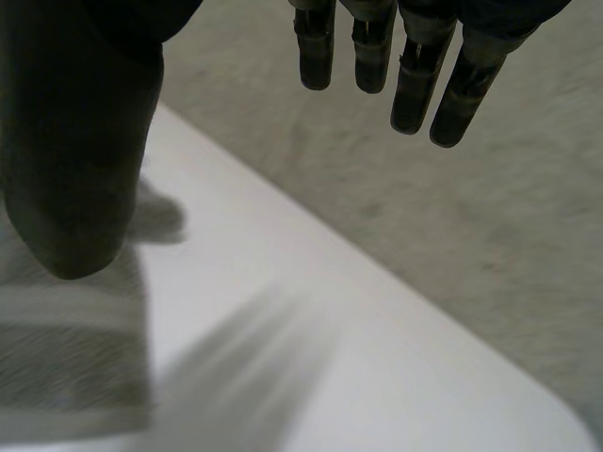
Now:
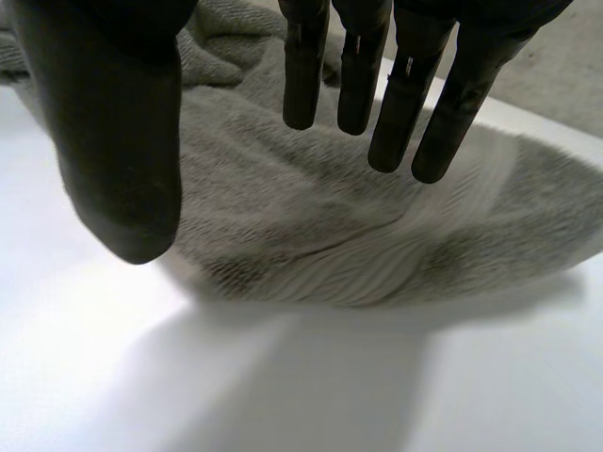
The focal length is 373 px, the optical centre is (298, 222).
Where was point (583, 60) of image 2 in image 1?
[409, 225]
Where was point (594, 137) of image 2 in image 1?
[412, 293]
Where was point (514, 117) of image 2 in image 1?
[350, 262]
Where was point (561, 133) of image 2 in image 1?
[385, 286]
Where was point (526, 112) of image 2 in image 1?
[361, 257]
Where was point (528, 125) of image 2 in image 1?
[359, 274]
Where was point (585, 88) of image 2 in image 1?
[409, 248]
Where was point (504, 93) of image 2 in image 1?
[346, 234]
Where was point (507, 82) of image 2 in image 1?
[349, 225]
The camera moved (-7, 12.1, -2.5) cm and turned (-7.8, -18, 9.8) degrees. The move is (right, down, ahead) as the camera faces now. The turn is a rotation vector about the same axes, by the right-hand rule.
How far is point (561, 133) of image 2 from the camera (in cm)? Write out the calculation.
Same point in image 1: (385, 286)
Lens distortion: small
Without the rotation = (385, 286) rotated by (7.8, 18, -9.8) degrees = (528, 211)
Disparity in y = 211 − 133 = 78 px
Pixels from centre = 211 − 222 = -11 px
Depth = (focal length × move down − pixels from centre × move ahead) / disparity = (373 × 12.1 − (-11) × (-2.5)) / 78 = (4513.3 − 27.5) / 78 = 4485.8 / 78 = 57.5 cm
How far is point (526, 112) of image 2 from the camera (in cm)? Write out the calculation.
Same point in image 1: (361, 257)
Lens distortion: small
Without the rotation = (361, 257) rotated by (7.8, 18, -9.8) degrees = (494, 184)
Disparity in y = 184 − 112 = 72 px
Pixels from centre = 184 − 222 = -38 px
Depth = (focal length × move down − pixels from centre × move ahead) / disparity = (373 × 12.1 − (-38) × (-2.5)) / 72 = (4513.3 − 95) / 72 = 4418.3 / 72 = 61.4 cm
